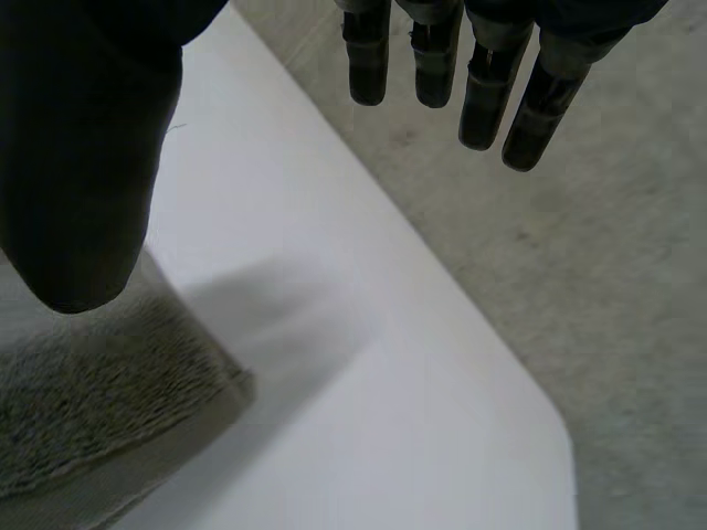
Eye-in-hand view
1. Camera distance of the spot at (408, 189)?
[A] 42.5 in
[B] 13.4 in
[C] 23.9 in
C
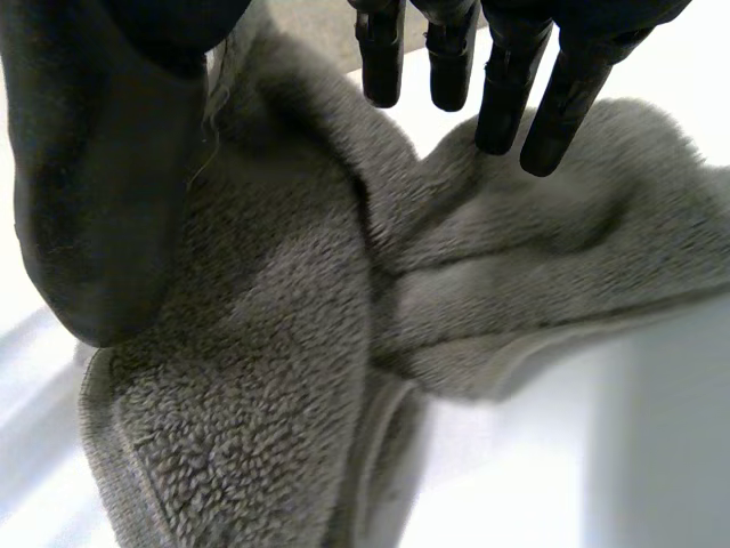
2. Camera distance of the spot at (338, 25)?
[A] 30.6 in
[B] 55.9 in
A
